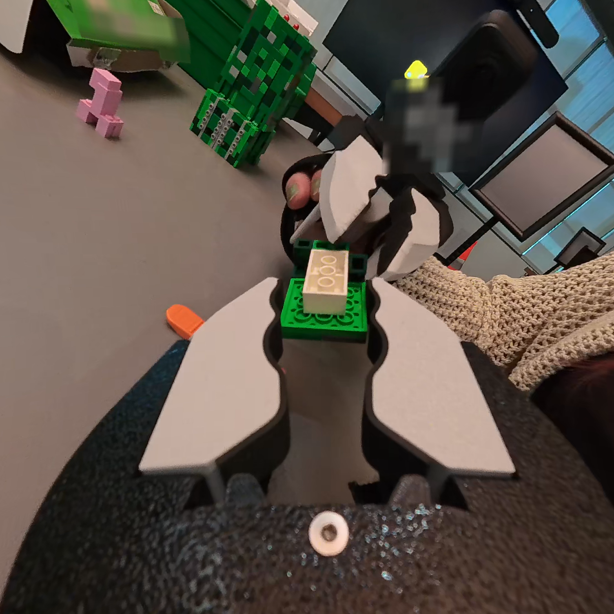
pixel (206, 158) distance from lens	0.353 metres
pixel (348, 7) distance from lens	2.192 metres
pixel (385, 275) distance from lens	0.141 metres
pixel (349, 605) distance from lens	0.043 metres
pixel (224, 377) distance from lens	0.083 metres
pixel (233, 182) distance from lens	0.353 metres
